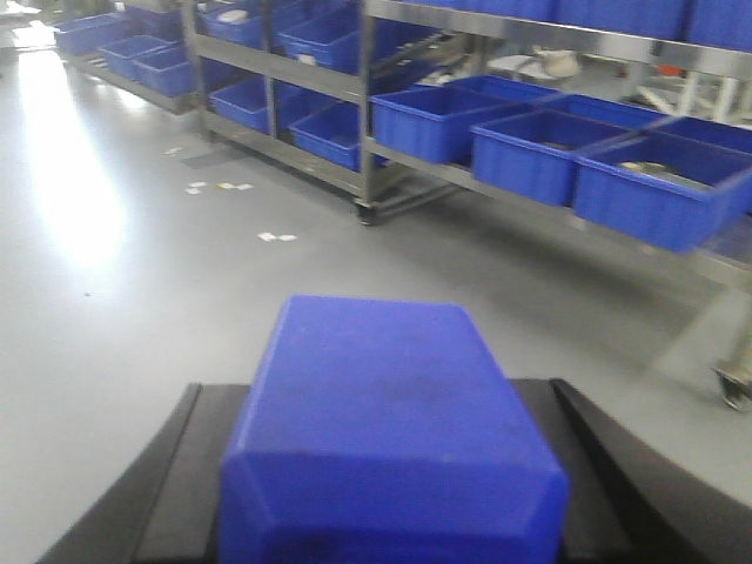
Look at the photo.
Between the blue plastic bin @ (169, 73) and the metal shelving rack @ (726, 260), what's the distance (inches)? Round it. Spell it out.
one hundred eleven inches
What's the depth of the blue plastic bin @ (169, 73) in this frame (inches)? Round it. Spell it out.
one hundred twenty-four inches
